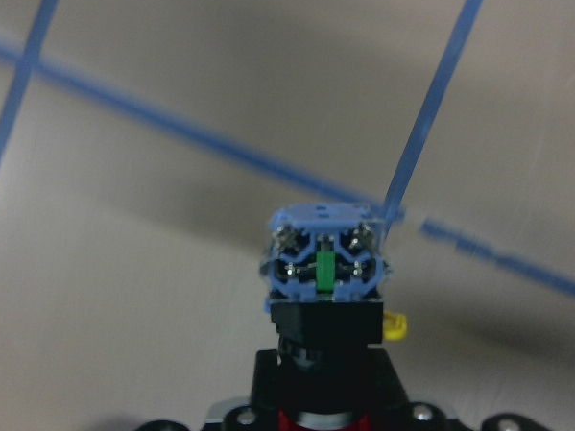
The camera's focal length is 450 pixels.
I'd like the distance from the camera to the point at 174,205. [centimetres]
27.8 cm
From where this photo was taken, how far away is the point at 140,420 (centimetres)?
28.1 cm
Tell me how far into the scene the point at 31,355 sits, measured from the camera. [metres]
0.281 m
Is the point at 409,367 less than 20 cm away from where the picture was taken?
no
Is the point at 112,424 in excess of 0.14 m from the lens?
yes
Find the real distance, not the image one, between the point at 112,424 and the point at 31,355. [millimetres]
68 mm
